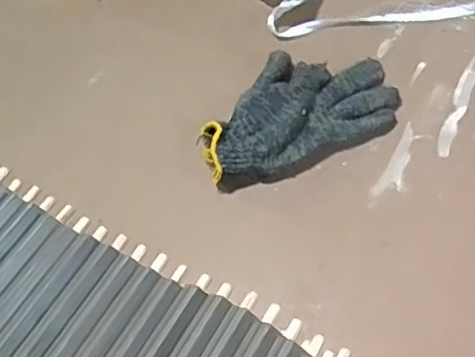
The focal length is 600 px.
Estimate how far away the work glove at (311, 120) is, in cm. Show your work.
Endpoints: (203, 153), (384, 70)
Actual span ≈ 18.9 cm
Span in the image = √((384 - 203)² + (153 - 70)²) = 199 px
Depth = focal length · actual span / span in the image = 600 · 18.9 / 199 = 57.0 cm
